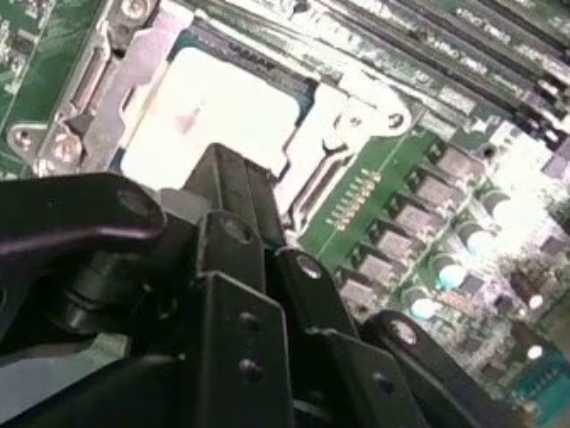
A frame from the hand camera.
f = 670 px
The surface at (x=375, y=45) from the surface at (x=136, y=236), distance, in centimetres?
11.2 centimetres
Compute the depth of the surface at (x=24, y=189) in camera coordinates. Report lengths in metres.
0.098 metres
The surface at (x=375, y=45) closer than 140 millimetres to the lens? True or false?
false
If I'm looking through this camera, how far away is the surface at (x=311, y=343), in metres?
0.108 metres
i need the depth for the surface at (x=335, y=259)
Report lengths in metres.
0.229 metres
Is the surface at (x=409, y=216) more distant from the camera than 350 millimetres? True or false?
false
